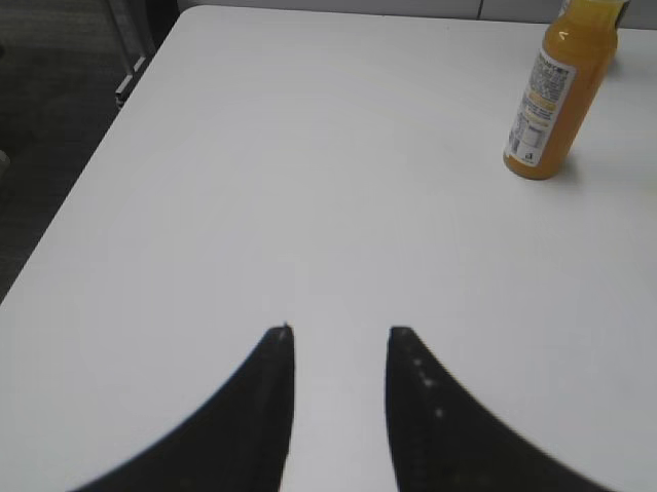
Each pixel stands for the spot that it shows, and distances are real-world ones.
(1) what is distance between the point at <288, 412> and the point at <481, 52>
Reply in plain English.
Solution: It's about 0.599 meters.
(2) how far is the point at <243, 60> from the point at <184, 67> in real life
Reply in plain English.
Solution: About 0.072 meters apart.
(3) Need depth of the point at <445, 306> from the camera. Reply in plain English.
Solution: 0.393 meters from the camera.
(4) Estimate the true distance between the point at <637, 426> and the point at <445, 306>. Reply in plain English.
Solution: Somewhere around 0.143 meters.
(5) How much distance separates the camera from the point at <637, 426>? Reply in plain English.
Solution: 0.331 meters.
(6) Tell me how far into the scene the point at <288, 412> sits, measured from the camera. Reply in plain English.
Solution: Roughly 0.108 meters.
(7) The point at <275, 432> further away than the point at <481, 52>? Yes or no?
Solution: no
